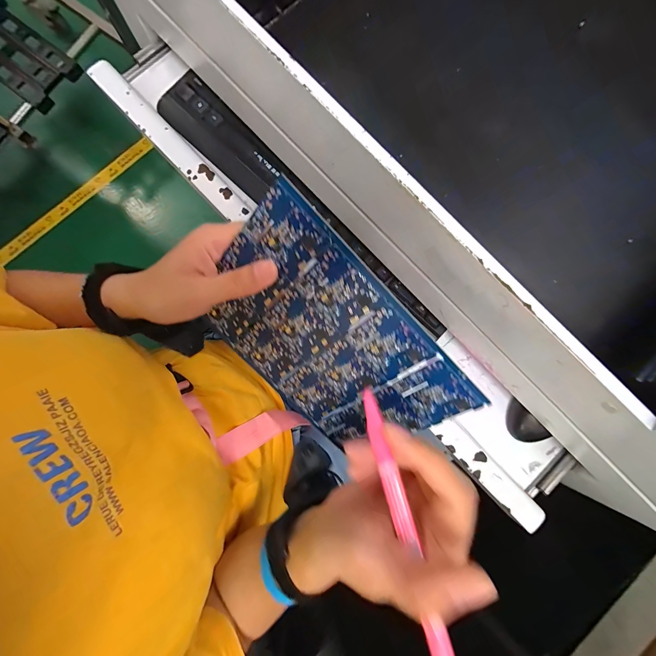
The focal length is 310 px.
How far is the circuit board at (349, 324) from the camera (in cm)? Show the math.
Edges: (275, 181), (483, 407)
Real size ≈ 22.2 cm
Apparent size = √((483 - 275)² + (407 - 181)²) = 307 px
Distance = focal length × real size / apparent size = 310 × 22.2 / 307 = 22.4 cm
